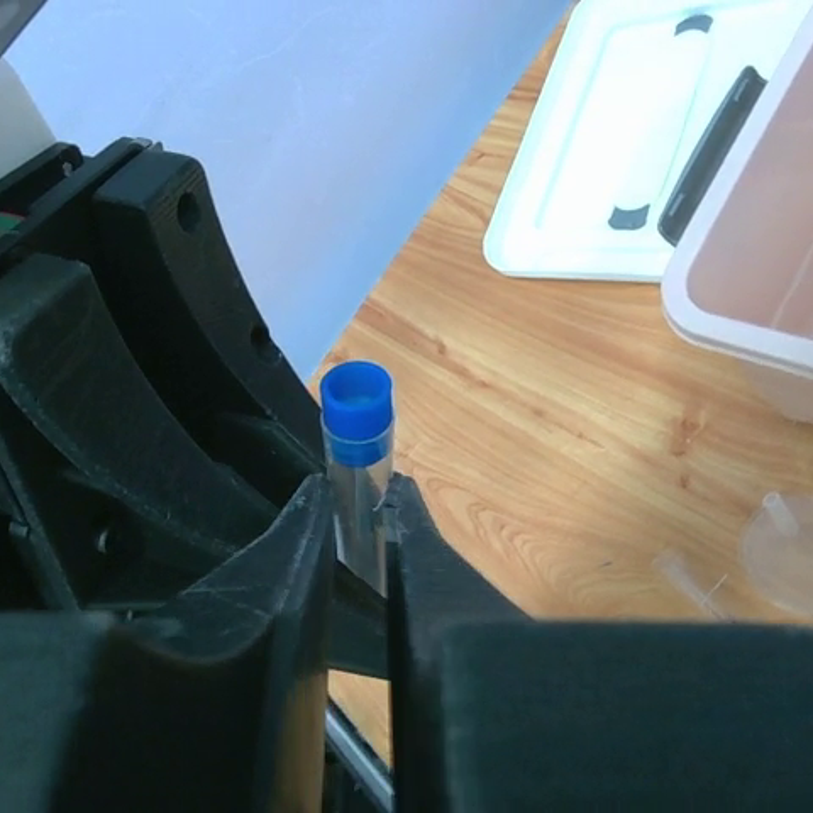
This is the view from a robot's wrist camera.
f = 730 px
Q: gap between jaw tips and the small blue-capped tube at pixel (356, 388)?
A: around 27 millimetres
